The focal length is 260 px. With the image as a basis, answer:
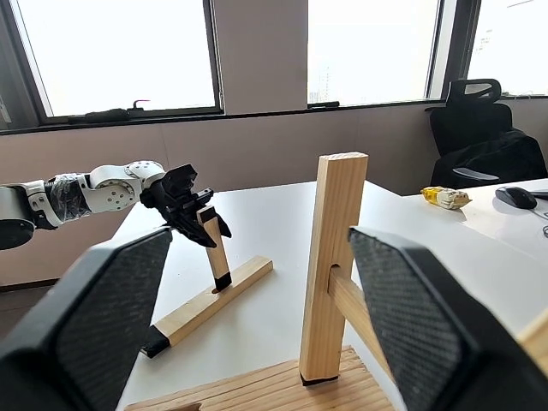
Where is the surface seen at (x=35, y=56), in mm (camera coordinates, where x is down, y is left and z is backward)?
(-779, 1089, -1204)

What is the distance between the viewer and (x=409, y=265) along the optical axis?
2.63 inches

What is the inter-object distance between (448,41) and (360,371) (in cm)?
195.8

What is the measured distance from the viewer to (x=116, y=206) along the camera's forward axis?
1.298ft

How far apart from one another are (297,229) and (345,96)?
1.287 metres

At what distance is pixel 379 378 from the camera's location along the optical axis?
273 millimetres

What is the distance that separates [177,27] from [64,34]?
1.713ft

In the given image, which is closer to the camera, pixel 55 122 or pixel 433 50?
pixel 55 122

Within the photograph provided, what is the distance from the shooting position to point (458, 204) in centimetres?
63.2

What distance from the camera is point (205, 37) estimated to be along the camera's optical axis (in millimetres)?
1293

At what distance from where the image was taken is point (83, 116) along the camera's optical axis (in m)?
1.264

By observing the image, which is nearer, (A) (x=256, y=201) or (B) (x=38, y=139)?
(A) (x=256, y=201)

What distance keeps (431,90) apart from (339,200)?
1906 mm

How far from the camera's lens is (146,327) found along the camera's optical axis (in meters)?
0.084

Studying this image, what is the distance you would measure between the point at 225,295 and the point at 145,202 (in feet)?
0.607

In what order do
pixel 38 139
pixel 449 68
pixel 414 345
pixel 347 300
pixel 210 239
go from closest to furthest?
pixel 414 345, pixel 347 300, pixel 210 239, pixel 38 139, pixel 449 68

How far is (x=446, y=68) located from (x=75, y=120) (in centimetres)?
205.1

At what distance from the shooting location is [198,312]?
349 mm

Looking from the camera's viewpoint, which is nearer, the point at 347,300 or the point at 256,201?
the point at 347,300

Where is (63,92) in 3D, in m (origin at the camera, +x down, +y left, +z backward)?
(-0.634, 1.001, -1.285)

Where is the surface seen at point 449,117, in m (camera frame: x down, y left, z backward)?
(-0.560, -1.001, -1.420)

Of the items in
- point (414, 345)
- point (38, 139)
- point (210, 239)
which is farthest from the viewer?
point (38, 139)

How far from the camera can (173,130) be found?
51.59 inches
